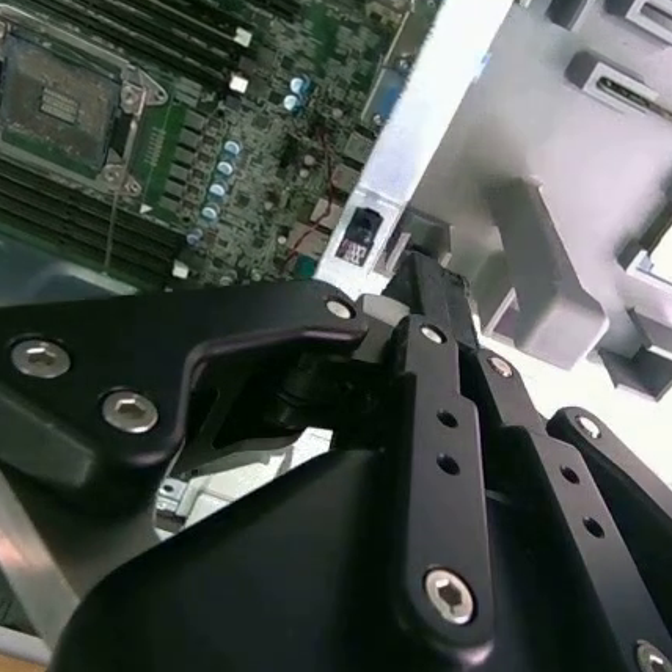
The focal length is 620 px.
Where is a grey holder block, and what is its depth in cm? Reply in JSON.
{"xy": [663, 360], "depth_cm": 38.8}
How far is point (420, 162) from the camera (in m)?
0.184
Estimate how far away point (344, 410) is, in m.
0.111
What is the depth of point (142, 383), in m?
0.075
